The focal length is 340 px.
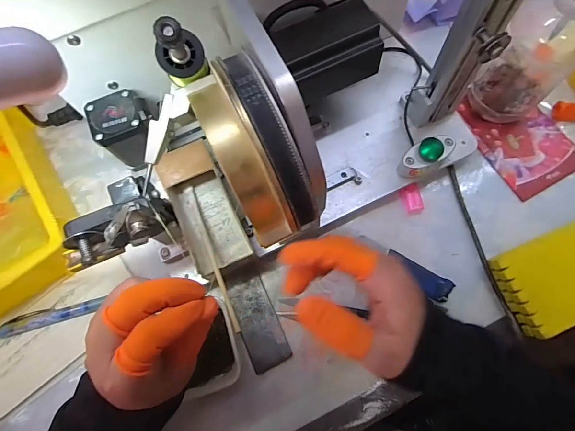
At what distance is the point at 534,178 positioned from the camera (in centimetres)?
35.6

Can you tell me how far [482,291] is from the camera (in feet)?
1.077

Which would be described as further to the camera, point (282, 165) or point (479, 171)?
point (479, 171)

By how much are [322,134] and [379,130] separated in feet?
0.207

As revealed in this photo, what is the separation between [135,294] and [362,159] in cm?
25.6

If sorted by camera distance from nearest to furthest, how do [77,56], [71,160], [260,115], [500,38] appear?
[260,115] < [500,38] < [77,56] < [71,160]

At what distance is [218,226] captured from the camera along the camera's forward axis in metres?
0.349

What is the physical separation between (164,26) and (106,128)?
15.1 cm

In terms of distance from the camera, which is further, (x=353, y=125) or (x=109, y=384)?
(x=353, y=125)

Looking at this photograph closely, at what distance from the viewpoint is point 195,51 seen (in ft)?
0.666

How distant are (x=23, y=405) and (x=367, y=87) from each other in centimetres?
47.6

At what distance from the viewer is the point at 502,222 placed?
34.4 cm

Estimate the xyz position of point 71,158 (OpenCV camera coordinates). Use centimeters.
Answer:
(-25.0, -6.7, 41.4)

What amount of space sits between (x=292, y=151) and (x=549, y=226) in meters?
0.306

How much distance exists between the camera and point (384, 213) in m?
0.357

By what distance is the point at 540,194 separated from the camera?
352 mm

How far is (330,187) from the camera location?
34.5 cm

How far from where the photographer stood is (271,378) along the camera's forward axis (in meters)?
0.323

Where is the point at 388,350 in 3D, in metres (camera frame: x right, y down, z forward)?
(0.056, 0.073, 0.182)

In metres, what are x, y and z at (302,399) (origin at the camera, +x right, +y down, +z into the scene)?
(0.015, 0.170, 0.314)

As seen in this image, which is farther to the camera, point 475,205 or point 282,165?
point 475,205

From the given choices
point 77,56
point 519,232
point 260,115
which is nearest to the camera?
point 260,115
